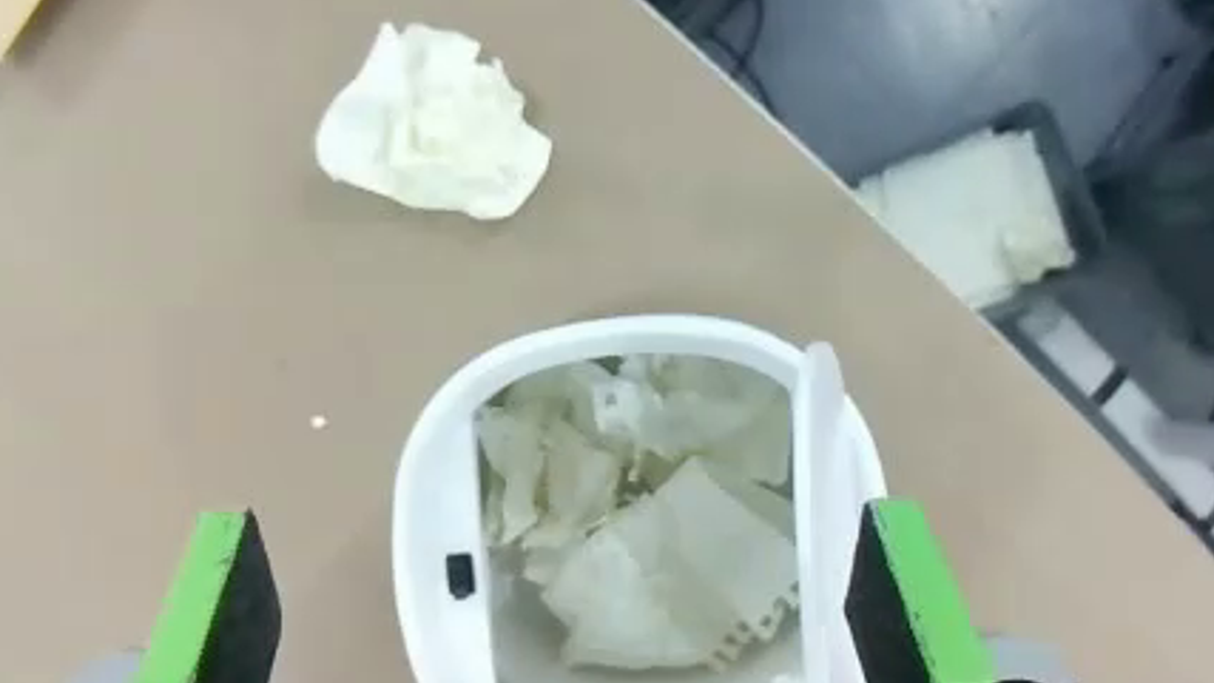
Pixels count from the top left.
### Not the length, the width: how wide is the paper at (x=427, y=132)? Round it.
approx. 8 centimetres

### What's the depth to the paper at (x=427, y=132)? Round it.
approx. 38 centimetres

